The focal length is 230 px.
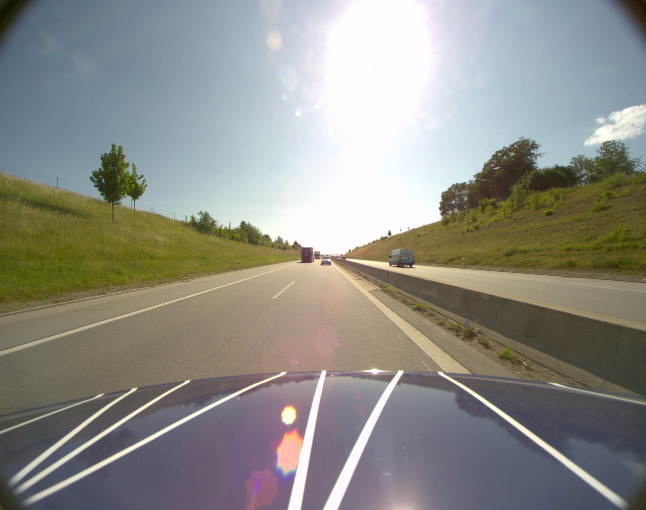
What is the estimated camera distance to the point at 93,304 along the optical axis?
9.00 meters

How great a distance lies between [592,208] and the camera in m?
25.4

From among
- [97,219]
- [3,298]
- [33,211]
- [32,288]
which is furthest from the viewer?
[97,219]

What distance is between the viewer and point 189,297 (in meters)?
9.88

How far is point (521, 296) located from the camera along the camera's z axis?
29.1 ft

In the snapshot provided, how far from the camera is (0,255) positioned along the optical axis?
9.82 metres

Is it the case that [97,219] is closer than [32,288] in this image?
No

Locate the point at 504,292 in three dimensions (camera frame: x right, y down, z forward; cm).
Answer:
(783, 150, 988)

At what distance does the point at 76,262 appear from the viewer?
12.5m

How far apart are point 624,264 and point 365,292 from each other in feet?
59.5

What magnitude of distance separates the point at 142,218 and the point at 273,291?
92.8 feet

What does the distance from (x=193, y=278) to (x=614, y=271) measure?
28601mm

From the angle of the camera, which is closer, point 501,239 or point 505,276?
point 505,276

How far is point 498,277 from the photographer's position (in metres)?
15.6

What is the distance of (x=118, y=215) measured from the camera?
82.8 feet

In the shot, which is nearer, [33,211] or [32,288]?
[32,288]

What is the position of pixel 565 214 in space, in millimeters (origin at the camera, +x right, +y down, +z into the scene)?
(31060, -5559, 29253)

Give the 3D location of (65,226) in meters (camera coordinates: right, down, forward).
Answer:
(-16.73, -1.99, 14.69)

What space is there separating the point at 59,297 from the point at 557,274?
1128 inches

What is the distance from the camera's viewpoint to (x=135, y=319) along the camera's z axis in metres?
6.51

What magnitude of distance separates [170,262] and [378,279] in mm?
17671

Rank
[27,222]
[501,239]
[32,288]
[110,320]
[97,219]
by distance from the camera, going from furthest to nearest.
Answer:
[501,239]
[97,219]
[27,222]
[32,288]
[110,320]

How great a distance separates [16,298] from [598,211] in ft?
147
